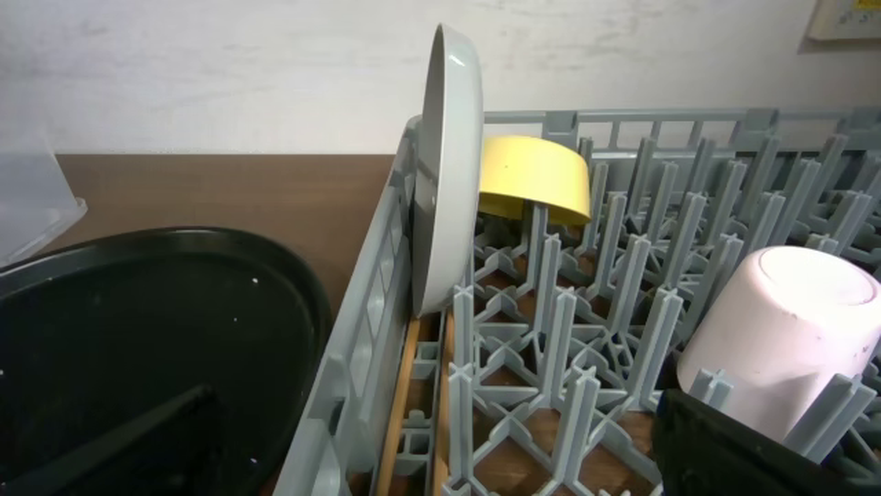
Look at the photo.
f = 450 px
In the left-right direction, the yellow bowl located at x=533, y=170 is displaced from the claw by 6.4 cm to the right.
The yellow bowl lies at roughly 30.2 cm from the camera.
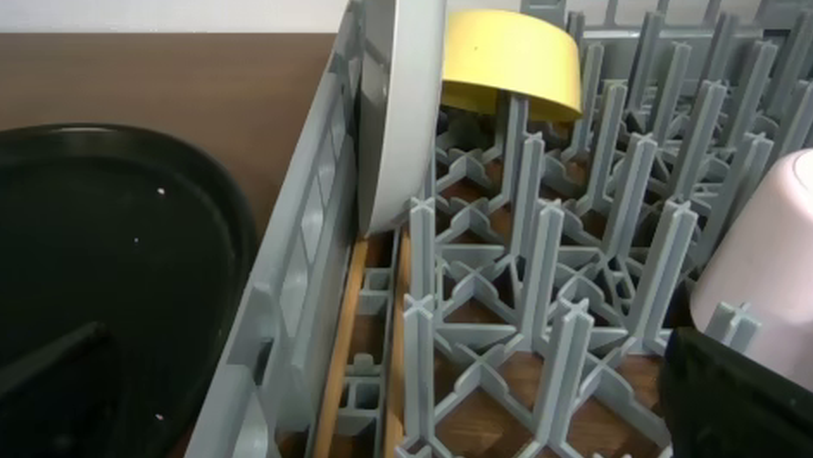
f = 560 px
In the left-right direction, the yellow bowl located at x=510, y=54 is displaced from the claw by 6.4 cm to the right.
The yellow bowl lies at roughly 30.1 cm from the camera.
